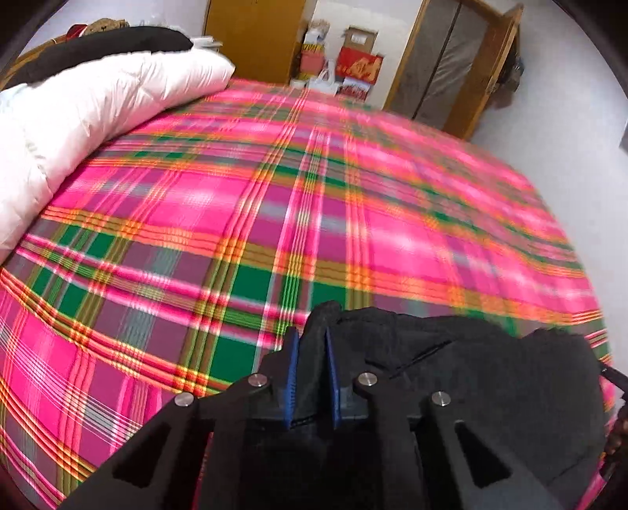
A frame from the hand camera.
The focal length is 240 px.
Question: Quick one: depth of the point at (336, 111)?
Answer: 62.1 centimeters

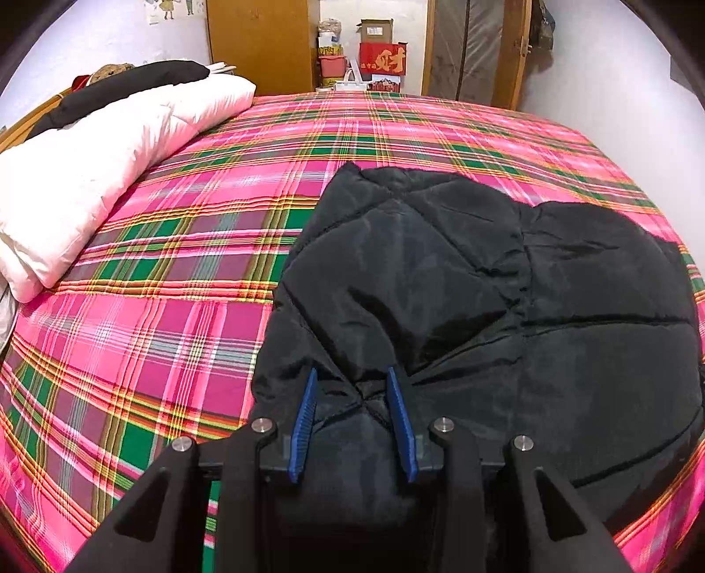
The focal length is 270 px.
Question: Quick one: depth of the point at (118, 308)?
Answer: 22.6 centimeters

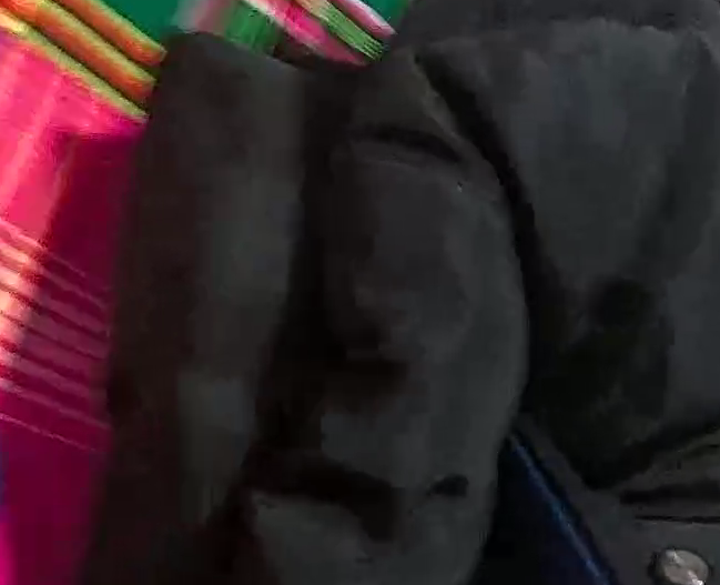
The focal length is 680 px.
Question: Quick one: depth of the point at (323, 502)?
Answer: 9.0 centimeters

